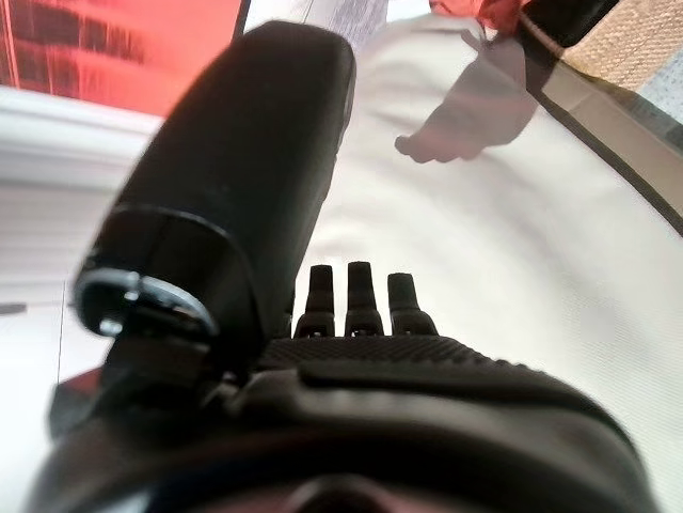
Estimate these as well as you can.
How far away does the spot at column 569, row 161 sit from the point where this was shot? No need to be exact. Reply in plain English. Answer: From where the picture was taken, the spot at column 569, row 161 is about 33 centimetres away.
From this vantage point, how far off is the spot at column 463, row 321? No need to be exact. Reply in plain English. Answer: The distance from the camera to the spot at column 463, row 321 is 31 centimetres.
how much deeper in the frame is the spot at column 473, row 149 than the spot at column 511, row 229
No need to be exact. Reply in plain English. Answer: Along the optical axis, the spot at column 473, row 149 is offset behind the spot at column 511, row 229 by 5 centimetres.
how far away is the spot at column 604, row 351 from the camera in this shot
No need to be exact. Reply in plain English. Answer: In camera coordinates, the spot at column 604, row 351 has a depth of 25 centimetres.
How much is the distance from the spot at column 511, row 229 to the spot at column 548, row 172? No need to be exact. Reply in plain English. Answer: A string stretched from the spot at column 511, row 229 to the spot at column 548, row 172 would measure 8 centimetres.
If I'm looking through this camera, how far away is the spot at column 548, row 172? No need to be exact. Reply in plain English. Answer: As far as I can tell, the spot at column 548, row 172 is 33 centimetres from the camera.
